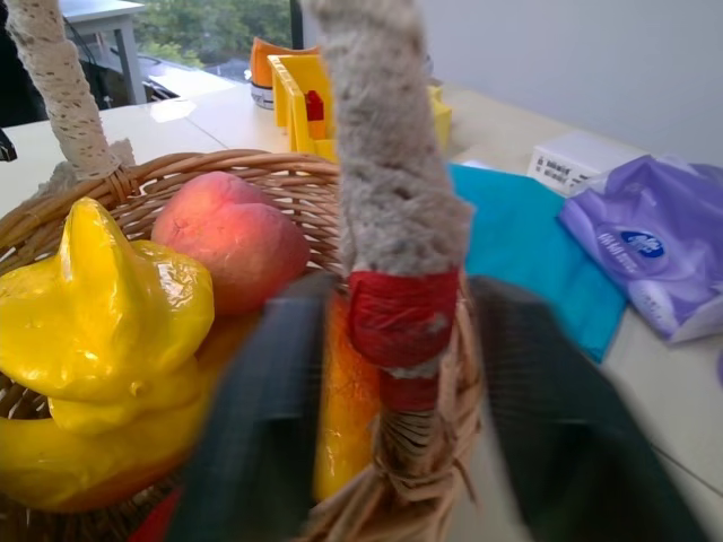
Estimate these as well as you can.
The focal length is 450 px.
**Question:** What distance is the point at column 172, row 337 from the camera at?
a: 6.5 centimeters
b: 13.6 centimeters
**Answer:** b

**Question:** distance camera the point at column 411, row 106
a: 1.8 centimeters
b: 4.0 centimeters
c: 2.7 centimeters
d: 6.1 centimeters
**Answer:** d

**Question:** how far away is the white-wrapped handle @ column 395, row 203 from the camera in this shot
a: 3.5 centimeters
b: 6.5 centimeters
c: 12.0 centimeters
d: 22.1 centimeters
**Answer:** b

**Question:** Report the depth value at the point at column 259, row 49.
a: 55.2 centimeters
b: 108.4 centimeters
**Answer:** a

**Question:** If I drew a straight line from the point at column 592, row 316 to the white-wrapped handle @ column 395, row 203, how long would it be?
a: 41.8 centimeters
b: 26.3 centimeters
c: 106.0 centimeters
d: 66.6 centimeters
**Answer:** b

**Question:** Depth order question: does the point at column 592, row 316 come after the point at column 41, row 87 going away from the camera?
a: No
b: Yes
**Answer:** b

